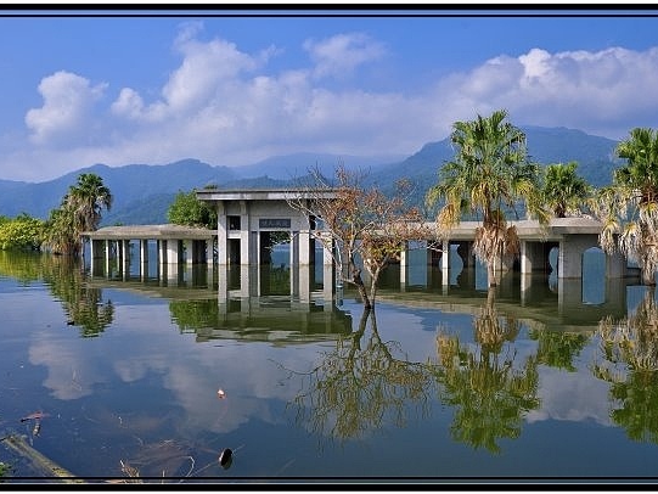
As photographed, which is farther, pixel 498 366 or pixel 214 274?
pixel 214 274

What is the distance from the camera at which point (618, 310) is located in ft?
59.6

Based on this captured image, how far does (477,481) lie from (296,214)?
33001mm

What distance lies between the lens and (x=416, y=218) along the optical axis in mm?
21306

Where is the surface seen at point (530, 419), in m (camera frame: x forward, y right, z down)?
(8.16, 2.46, 2.10)

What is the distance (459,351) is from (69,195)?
156 feet

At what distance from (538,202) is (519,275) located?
36.9ft

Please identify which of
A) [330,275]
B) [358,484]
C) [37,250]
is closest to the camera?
[358,484]

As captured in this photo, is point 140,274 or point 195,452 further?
point 140,274

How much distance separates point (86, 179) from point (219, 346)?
43.7 meters

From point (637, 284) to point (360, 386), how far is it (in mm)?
19506

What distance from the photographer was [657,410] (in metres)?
8.50

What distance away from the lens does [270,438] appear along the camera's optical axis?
7484 millimetres

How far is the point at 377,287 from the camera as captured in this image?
88.6 feet

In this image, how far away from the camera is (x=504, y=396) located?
921 centimetres

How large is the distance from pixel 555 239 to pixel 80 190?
38.6 m

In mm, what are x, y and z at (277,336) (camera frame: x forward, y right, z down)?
(14275, -1095, 1915)

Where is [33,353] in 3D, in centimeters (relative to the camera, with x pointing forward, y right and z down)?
(1246, -555, 200)

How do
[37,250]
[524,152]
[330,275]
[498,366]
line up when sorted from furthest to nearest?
[37,250] → [330,275] → [524,152] → [498,366]

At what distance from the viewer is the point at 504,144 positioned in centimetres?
2227

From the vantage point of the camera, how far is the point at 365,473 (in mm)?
6470

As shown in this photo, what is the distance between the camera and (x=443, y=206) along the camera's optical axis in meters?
23.1

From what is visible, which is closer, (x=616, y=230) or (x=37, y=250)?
(x=616, y=230)
